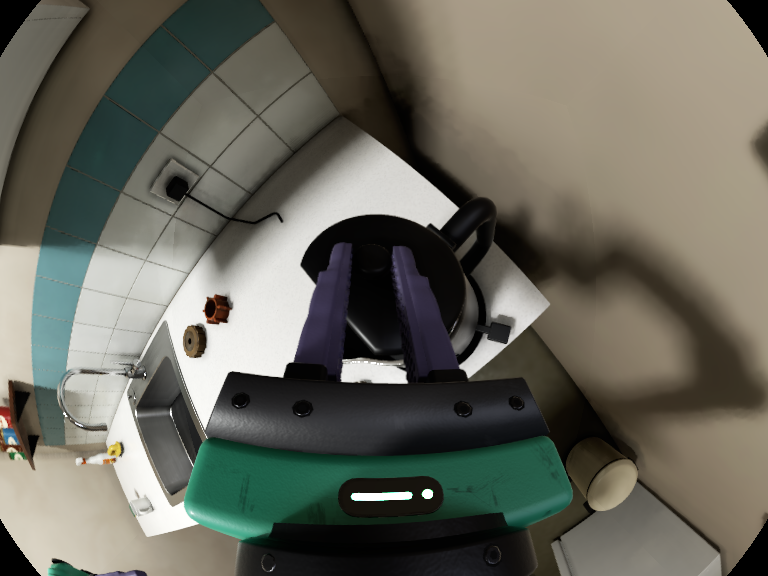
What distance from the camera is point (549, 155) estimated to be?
325 millimetres

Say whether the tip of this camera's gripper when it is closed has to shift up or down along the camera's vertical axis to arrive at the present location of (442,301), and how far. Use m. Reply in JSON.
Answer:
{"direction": "down", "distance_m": 0.028}

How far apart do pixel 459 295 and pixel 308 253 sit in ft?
0.356

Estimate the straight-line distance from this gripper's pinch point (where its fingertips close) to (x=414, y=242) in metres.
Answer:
0.043

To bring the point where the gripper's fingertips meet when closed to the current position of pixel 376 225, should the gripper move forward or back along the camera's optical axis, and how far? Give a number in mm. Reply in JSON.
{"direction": "forward", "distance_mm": 34}

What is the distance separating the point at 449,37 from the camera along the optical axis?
0.272m

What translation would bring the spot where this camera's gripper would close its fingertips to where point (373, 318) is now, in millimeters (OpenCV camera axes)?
(1, 38, -8)

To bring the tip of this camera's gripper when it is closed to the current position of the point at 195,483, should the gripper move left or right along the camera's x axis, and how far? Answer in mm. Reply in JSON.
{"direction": "left", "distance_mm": 28}

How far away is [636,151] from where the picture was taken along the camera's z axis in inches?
6.92

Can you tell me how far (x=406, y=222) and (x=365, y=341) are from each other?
103 millimetres

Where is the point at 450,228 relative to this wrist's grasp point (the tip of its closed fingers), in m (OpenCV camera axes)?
(0.064, -0.031, 0.053)

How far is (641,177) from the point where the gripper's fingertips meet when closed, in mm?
326

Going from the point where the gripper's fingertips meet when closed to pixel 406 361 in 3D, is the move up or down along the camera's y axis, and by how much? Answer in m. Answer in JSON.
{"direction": "down", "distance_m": 0.048}

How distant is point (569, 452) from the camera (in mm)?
934

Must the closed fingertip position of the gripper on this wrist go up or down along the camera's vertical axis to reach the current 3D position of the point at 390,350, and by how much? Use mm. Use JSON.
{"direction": "down", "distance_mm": 56}

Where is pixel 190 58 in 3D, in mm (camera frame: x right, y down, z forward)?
(-334, -396, 256)

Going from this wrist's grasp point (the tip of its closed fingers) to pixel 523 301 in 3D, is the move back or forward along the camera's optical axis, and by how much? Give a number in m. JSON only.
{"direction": "forward", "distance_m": 0.209}

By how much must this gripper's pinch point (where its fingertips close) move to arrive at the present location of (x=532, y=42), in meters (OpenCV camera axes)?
(0.176, -0.258, 0.014)

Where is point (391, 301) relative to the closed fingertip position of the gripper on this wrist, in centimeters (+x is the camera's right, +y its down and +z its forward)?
(1.2, 2.8, -0.2)

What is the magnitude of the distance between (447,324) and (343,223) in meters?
0.108
